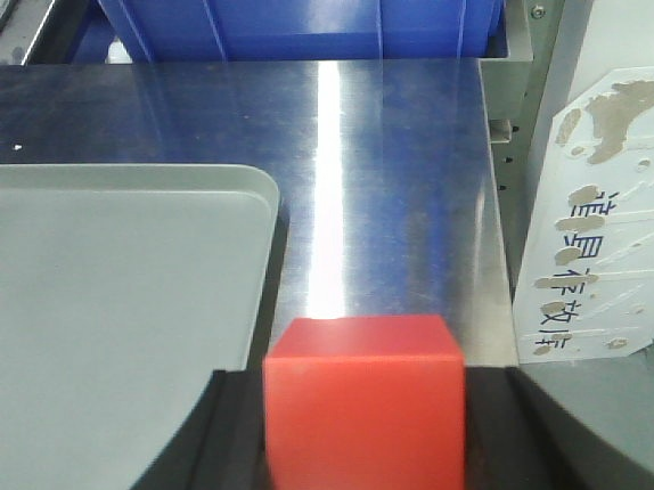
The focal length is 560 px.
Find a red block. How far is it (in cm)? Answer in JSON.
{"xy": [365, 439], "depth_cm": 9.3}
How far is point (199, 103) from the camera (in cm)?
44.9
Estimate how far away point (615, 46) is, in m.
0.66
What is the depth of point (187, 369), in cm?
29.6
